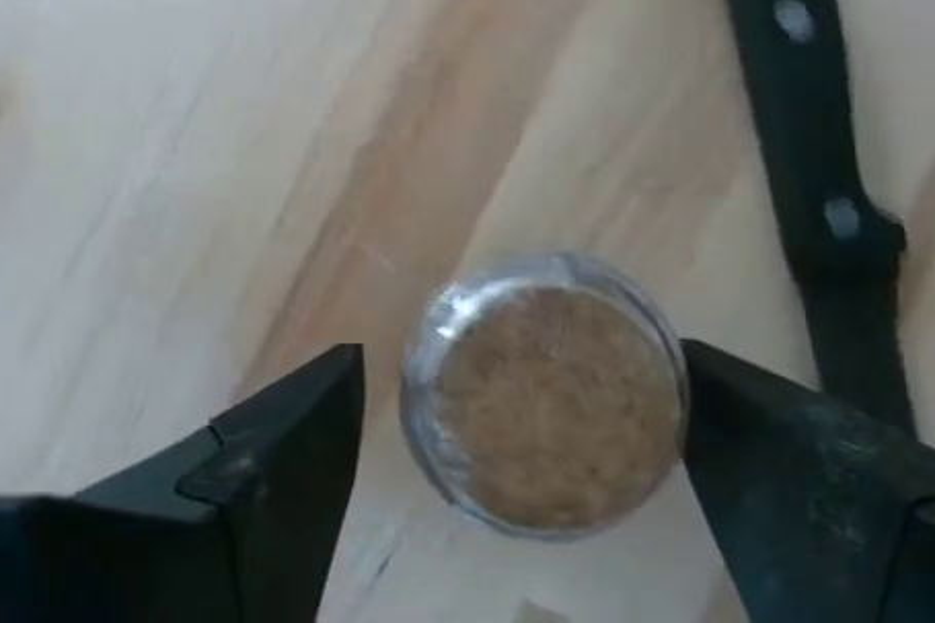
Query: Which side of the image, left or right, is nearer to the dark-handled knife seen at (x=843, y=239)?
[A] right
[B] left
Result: [A] right
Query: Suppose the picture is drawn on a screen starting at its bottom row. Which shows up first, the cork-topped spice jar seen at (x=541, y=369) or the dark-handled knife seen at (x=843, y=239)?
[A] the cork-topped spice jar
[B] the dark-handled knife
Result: [A] the cork-topped spice jar
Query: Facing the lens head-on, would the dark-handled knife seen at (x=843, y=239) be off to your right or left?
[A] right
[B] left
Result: [B] left
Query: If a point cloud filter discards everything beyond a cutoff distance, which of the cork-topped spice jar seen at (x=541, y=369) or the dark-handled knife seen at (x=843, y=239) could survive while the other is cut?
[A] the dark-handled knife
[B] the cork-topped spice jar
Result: [B] the cork-topped spice jar
